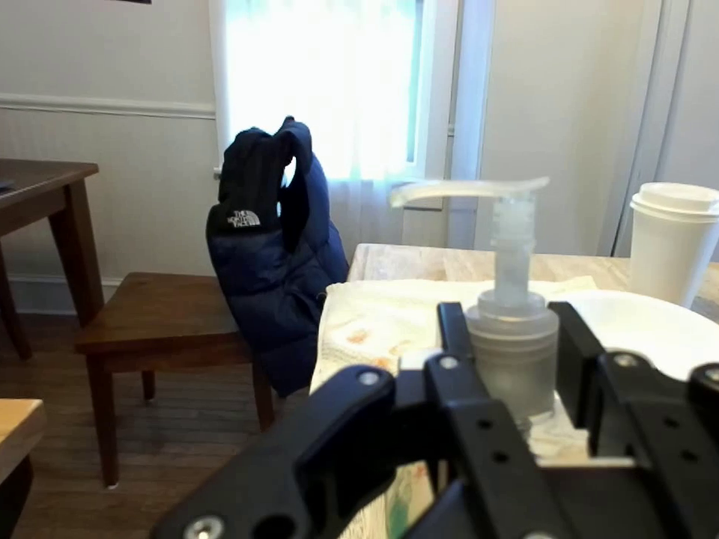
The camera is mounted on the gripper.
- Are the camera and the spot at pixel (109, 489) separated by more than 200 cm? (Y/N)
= N
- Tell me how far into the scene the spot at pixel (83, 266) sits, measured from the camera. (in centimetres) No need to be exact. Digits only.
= 189
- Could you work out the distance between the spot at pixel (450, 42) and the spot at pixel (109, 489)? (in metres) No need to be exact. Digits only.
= 1.69
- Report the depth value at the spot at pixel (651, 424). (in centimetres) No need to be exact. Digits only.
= 9
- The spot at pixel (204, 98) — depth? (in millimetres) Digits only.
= 2114
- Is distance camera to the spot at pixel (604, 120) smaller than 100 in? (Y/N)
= Y
